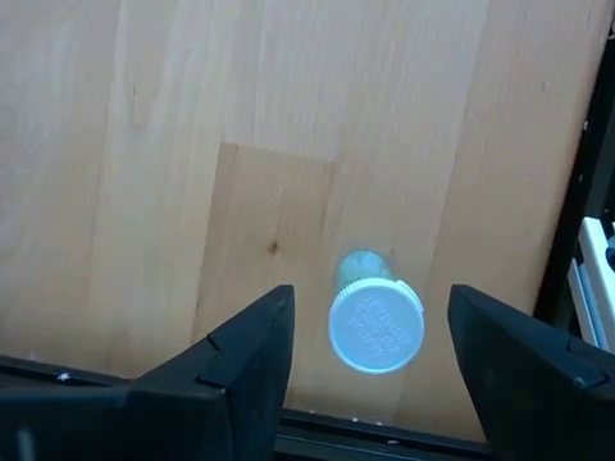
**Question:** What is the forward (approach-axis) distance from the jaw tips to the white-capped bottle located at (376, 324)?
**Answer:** 6 millimetres

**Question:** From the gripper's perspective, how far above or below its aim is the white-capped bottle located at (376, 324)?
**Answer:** down by 9 millimetres

